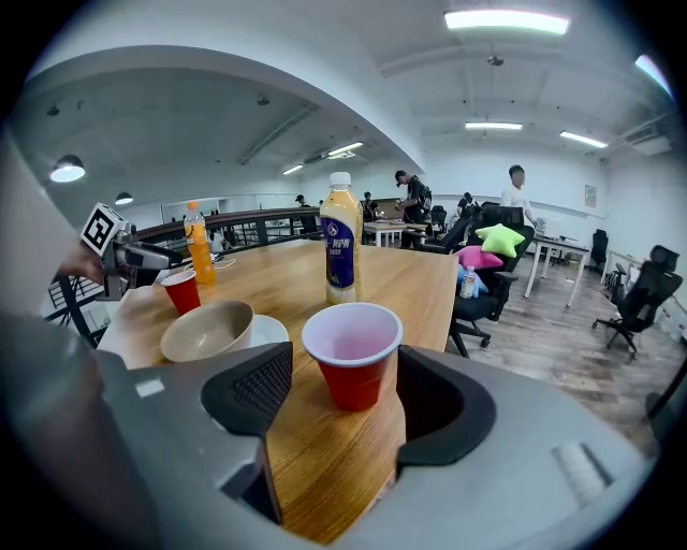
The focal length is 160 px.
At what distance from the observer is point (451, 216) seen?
4.270m

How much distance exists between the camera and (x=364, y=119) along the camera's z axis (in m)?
1.621

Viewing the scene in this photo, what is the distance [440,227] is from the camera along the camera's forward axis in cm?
427.9

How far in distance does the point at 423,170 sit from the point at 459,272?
4.447 metres

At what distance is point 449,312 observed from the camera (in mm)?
248

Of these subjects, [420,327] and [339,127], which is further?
[339,127]

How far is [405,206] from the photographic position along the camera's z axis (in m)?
2.400

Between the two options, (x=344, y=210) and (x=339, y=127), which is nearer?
(x=344, y=210)

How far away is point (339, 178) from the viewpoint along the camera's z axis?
21.5 centimetres

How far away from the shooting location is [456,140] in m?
3.319

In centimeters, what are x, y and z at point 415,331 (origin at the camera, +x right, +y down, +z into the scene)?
(10.7, 8.9, 21.4)

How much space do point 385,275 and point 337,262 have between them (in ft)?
0.751

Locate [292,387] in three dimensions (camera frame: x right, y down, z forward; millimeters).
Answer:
(-52, 122, 142)

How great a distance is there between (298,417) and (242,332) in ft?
0.440

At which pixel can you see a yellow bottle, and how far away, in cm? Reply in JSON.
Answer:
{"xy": [340, 252], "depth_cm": 23.5}

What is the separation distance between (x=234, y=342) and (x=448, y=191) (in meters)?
5.662

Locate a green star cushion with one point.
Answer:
(501,240)

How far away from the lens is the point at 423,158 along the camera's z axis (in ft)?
12.613

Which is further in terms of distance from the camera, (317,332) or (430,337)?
(430,337)
